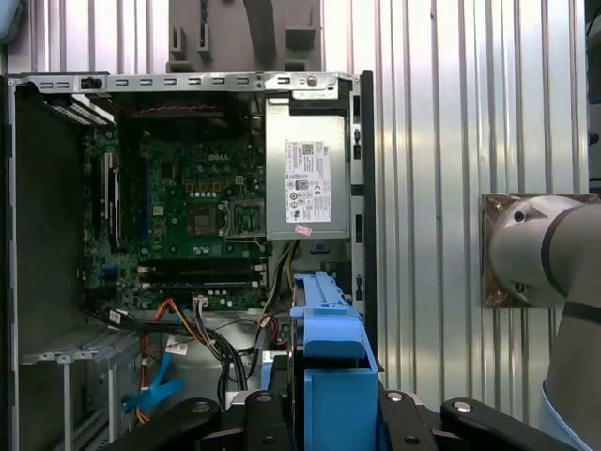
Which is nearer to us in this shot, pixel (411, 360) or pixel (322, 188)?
Pixel (322, 188)

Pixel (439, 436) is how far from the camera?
10.4 centimetres

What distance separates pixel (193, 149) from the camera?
49.5 centimetres

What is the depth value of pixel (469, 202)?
52.2 centimetres

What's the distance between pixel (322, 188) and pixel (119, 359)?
27.3 centimetres

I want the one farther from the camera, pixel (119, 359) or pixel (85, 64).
Pixel (85, 64)

